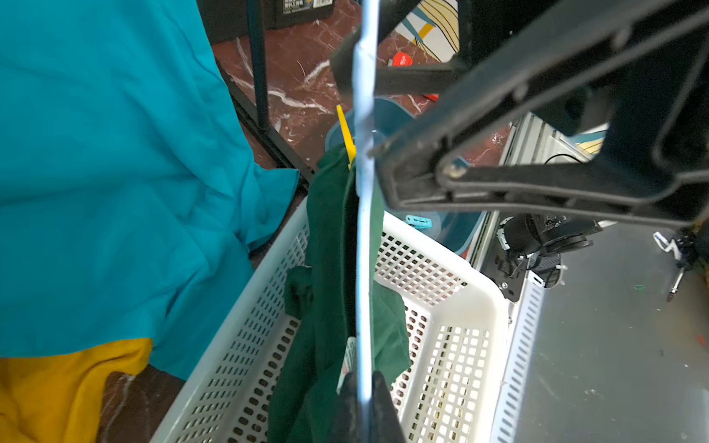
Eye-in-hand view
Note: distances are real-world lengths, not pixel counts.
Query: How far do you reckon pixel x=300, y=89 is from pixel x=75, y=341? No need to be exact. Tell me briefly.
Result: Approximately 42cm.
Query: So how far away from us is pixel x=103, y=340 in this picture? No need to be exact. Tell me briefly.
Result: Close to 26cm.
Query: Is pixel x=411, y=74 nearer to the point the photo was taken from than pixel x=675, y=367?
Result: Yep
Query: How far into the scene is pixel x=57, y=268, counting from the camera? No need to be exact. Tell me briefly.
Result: Its depth is about 22cm.
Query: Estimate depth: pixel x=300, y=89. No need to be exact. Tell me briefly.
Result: About 49cm from the camera.
